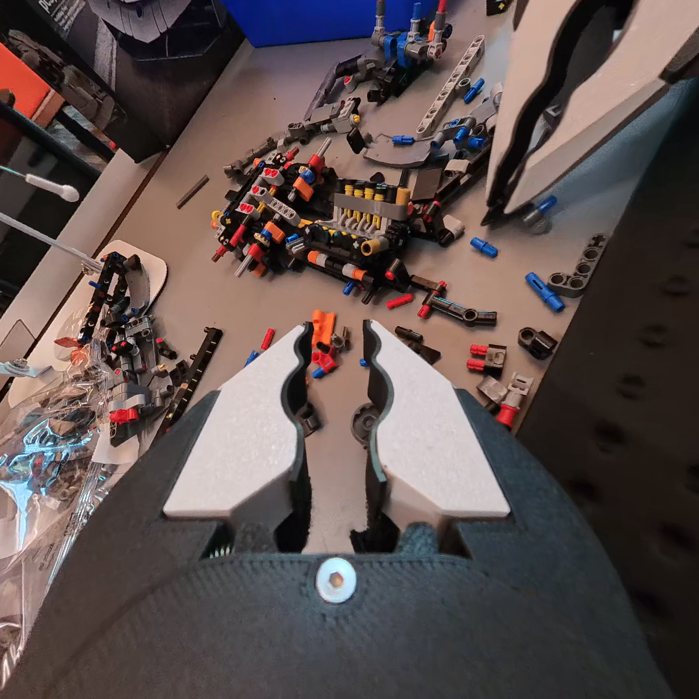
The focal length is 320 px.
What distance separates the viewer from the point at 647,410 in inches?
4.51

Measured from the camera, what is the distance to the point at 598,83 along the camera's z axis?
0.125 meters

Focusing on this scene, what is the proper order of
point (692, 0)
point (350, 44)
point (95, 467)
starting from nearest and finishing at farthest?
point (692, 0) → point (95, 467) → point (350, 44)

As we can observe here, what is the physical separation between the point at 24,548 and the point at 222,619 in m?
0.250

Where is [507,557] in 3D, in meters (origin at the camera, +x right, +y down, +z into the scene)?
(0.027, 0.036, 0.055)

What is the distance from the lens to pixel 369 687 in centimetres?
3.8

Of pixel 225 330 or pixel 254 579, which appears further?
pixel 225 330

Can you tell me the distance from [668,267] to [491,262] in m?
0.071

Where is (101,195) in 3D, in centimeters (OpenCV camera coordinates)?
(-37.7, -23.3, 47.8)

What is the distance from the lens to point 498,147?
15.7 cm

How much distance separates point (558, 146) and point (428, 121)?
0.123m

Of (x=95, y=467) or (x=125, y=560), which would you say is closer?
(x=125, y=560)

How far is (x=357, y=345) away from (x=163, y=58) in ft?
1.529

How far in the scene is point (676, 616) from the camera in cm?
9.4

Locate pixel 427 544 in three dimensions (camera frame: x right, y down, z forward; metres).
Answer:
(0.014, 0.035, 0.056)

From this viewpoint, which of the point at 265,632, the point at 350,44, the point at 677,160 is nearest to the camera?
the point at 265,632

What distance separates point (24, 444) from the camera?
215mm

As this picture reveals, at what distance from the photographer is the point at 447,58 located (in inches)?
10.22

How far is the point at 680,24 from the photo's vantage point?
10.8cm

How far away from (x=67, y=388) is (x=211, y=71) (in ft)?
1.470

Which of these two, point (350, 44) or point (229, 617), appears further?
point (350, 44)

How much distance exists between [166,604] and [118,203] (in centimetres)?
54.6

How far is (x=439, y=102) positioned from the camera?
235 mm
